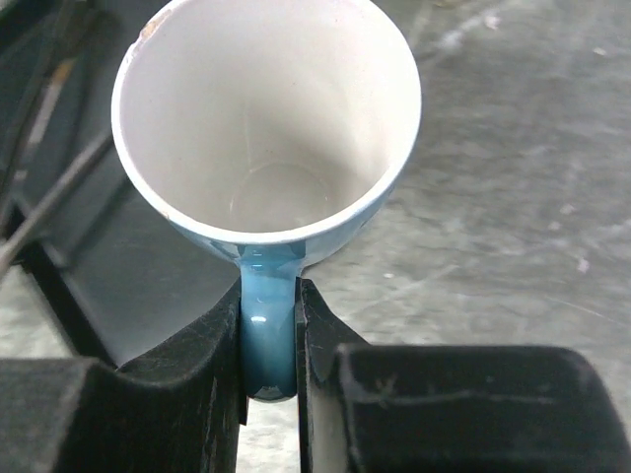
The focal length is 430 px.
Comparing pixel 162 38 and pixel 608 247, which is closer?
pixel 162 38

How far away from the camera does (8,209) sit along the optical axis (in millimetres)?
319

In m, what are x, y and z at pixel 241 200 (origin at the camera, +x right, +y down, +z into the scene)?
(-0.030, -0.014, 0.171)

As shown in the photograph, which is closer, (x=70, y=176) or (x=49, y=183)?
(x=70, y=176)

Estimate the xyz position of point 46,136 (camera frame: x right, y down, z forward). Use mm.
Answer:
(-233, -87, 356)

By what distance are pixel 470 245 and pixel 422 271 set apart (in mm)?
38

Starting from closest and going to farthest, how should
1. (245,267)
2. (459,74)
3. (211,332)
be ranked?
1. (211,332)
2. (245,267)
3. (459,74)

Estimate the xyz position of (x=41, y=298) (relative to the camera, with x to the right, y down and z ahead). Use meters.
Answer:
(-0.210, 0.047, 0.315)

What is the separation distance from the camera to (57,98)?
0.357m

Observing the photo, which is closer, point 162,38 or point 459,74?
point 162,38

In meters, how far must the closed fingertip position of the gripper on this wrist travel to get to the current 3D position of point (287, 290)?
0.033

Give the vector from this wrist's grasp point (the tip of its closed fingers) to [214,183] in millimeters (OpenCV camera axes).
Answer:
(-24, -37, 7)

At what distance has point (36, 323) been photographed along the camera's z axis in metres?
0.339

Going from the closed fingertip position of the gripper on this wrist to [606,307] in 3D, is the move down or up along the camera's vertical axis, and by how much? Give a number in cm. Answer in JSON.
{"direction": "down", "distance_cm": 2.9}

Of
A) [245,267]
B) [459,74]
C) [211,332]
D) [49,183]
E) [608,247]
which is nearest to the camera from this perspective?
[211,332]

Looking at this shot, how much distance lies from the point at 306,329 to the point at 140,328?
0.273 m

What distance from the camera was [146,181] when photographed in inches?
4.04

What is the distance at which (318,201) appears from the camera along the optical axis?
0.575 feet

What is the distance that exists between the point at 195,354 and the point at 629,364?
1.027 feet

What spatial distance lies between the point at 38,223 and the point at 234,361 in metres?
0.293

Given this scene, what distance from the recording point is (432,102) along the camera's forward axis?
0.322 m

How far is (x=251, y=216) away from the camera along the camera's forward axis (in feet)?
0.556

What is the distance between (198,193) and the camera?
0.143m

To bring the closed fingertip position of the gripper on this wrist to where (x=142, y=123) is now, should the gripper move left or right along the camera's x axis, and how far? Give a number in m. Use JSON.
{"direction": "left", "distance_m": 0.035}

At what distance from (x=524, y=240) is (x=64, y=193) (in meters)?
0.334

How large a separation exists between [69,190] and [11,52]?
0.555ft

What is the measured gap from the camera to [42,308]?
313mm
